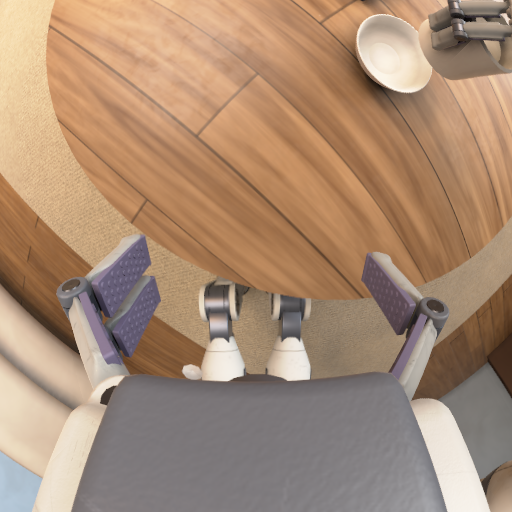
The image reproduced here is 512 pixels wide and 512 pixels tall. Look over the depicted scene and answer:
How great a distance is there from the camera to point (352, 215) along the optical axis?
16.08 inches

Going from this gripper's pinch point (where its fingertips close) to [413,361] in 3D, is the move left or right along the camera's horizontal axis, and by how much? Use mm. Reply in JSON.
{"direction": "right", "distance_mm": 48}

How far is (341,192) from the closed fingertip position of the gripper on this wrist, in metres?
0.32

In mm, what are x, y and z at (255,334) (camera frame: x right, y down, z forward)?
(-2, 376, 1138)

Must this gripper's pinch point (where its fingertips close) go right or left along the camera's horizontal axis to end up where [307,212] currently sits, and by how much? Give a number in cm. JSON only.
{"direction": "right", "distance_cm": 8.6}

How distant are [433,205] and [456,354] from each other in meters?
1.79

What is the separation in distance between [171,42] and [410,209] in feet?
1.68

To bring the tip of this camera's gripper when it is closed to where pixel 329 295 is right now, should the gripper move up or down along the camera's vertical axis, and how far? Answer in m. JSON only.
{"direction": "down", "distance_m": 0.075}

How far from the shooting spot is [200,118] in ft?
1.10

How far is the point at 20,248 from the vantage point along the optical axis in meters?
0.95

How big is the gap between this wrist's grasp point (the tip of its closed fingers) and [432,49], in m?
0.32

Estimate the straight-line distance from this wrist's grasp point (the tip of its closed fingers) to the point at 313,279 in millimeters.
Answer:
357

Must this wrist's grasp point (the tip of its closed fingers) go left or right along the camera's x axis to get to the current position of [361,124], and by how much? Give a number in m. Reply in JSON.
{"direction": "right", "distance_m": 0.170}

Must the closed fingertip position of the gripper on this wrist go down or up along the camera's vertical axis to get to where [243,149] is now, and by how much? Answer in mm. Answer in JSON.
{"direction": "up", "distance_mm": 173}

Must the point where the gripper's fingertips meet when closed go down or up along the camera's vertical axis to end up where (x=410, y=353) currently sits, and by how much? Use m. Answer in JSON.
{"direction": "down", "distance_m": 0.025}

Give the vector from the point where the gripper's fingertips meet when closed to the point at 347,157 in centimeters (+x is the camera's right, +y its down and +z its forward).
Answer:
(14.9, -16.8, 22.9)

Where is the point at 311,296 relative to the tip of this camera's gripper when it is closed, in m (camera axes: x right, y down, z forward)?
(0.112, 0.076, 0.357)

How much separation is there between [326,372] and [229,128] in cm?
138.1

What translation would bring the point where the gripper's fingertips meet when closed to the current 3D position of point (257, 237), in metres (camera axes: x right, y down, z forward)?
(0.001, -0.039, 0.297)

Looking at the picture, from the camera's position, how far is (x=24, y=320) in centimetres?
91.0
